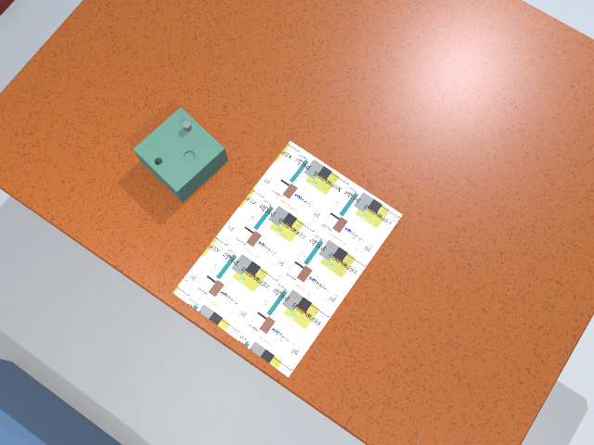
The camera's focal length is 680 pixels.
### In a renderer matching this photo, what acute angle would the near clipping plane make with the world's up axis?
approximately 73 degrees

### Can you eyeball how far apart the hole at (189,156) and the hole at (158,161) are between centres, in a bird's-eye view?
approximately 47 mm

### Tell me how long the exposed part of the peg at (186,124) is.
approximately 14 mm

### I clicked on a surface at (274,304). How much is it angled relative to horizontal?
approximately 0 degrees

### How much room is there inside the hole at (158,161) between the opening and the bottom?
approximately 21 mm

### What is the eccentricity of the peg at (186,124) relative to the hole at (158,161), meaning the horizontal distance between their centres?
approximately 67 mm

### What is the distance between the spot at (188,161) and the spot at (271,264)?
approximately 196 mm

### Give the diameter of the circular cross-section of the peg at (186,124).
approximately 12 mm

